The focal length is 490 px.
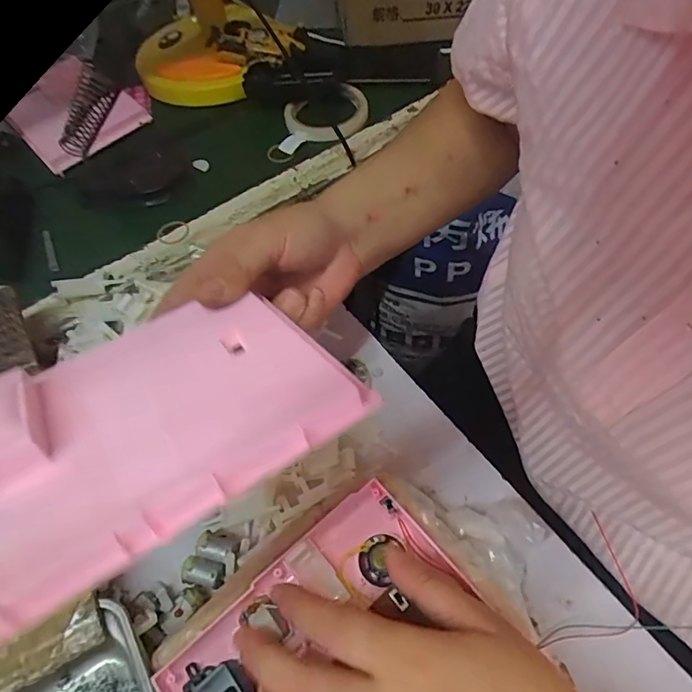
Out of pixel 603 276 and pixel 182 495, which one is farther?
pixel 603 276

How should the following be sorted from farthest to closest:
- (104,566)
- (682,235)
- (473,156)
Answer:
(473,156)
(682,235)
(104,566)

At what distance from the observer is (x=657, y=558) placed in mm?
323

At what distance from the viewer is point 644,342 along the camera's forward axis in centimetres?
23.0

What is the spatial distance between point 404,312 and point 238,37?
0.51 meters

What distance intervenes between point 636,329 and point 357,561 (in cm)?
19.8

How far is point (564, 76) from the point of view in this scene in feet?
0.69

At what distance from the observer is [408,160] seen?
35.1cm

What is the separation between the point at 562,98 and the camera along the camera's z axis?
215mm

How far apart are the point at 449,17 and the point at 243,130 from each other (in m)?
0.30

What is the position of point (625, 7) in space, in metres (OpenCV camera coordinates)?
(0.108, -0.131, 0.189)

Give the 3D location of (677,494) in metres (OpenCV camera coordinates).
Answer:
(0.159, 0.072, 0.235)

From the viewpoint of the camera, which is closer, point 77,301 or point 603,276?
point 603,276

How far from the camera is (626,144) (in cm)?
20.0

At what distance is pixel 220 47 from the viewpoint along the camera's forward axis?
0.59m

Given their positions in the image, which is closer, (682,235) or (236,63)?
(682,235)

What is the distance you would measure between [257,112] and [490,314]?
39.2cm

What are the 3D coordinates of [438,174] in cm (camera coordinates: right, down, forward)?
(6.7, -12.4, 35.6)

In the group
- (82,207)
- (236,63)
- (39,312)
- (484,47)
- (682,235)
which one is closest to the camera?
(682,235)

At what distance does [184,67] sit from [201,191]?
8.19 inches

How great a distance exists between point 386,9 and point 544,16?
477 millimetres

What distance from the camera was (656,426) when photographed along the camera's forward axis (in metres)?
0.23

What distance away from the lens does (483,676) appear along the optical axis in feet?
0.67
